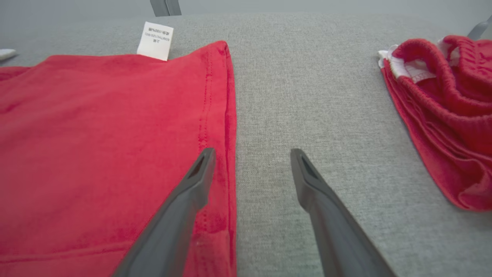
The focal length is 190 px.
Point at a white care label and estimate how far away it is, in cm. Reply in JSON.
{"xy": [154, 45], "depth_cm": 17.2}
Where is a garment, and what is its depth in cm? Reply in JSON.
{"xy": [113, 118], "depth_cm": 13.4}
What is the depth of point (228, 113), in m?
0.139
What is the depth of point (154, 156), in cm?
11.9
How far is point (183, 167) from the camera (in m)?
0.114
